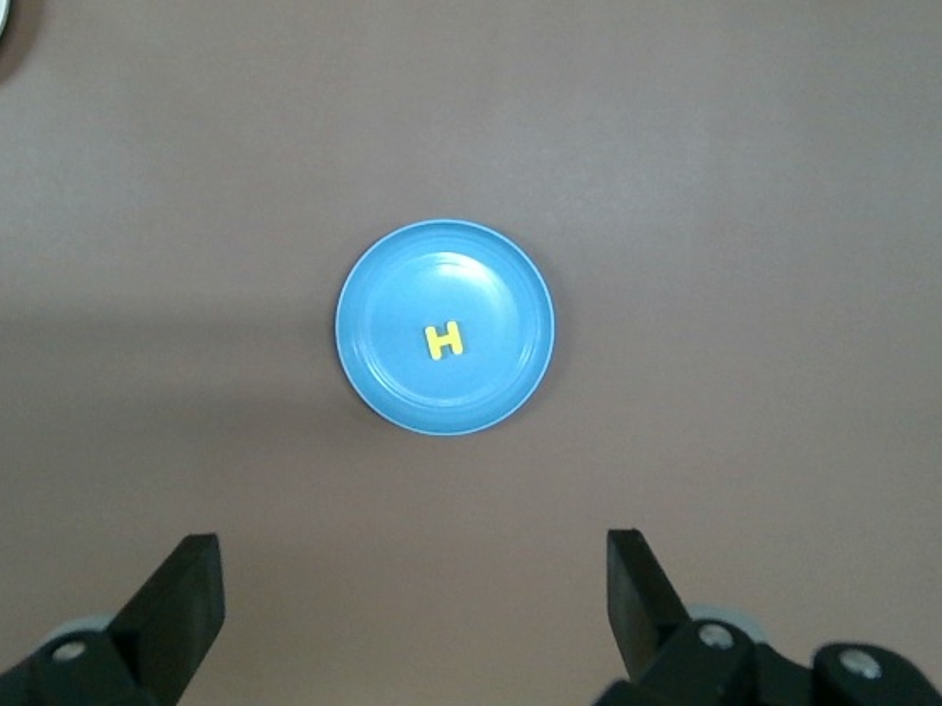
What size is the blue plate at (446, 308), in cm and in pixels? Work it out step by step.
True size ≈ 19.7 cm
Edge pixels: (336, 327), (553, 327)
Apparent size = 553 − 336 = 217 px
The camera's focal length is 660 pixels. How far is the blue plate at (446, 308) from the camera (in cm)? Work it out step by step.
Depth = focal length × true size / apparent size = 660 × 19.7 / 217 = 59.9 cm
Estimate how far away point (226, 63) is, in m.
0.59
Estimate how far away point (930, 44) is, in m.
0.59
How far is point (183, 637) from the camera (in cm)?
12.7
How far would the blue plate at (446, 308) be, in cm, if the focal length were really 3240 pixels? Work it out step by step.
Depth = focal length × true size / apparent size = 3240 × 19.7 / 217 = 294.1 cm
